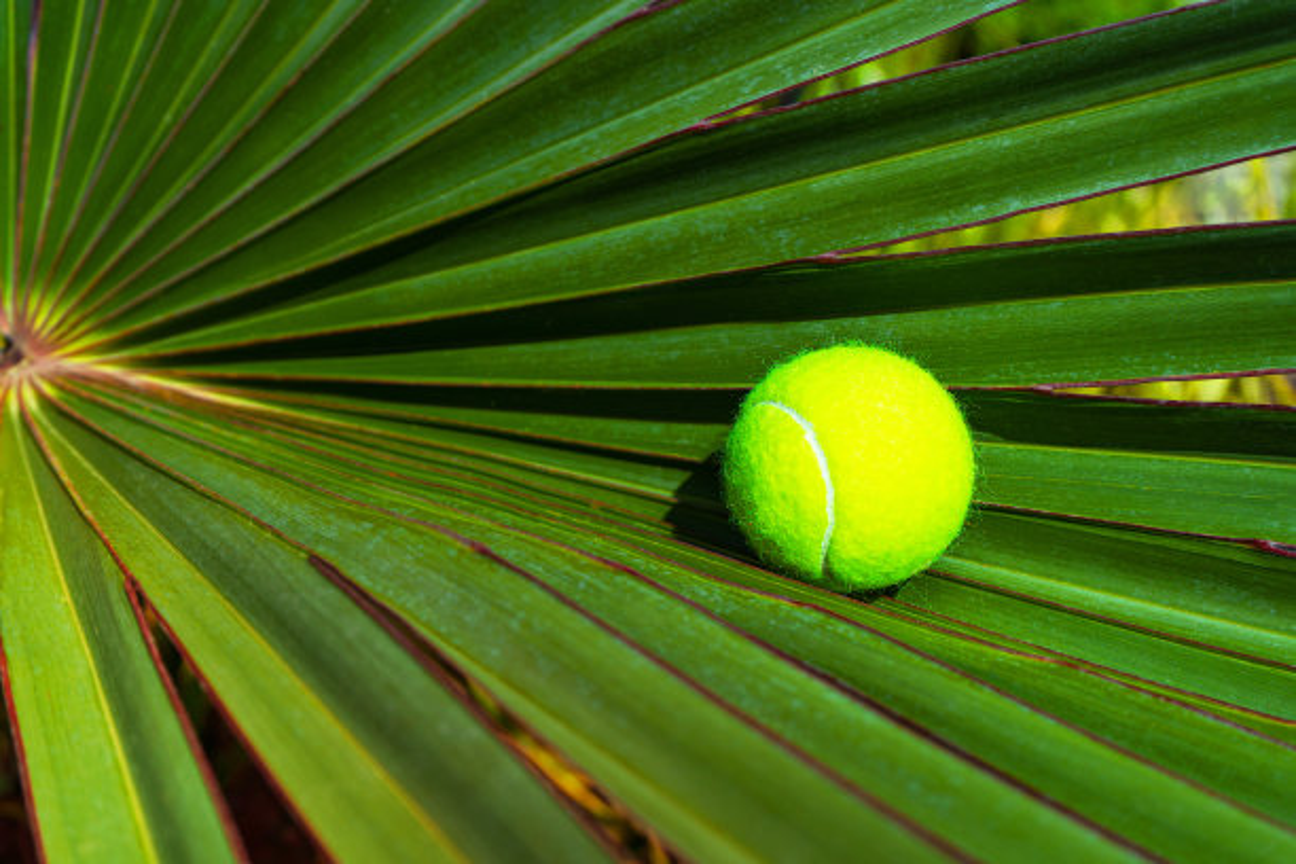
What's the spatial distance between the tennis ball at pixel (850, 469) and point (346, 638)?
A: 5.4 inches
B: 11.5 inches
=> A
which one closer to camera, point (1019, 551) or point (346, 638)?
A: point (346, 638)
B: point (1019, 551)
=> A
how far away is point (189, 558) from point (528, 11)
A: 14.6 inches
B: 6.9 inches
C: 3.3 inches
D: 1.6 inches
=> B
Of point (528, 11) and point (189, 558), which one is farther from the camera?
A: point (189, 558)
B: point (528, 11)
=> B
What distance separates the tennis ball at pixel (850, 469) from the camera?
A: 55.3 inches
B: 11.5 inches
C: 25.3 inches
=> B
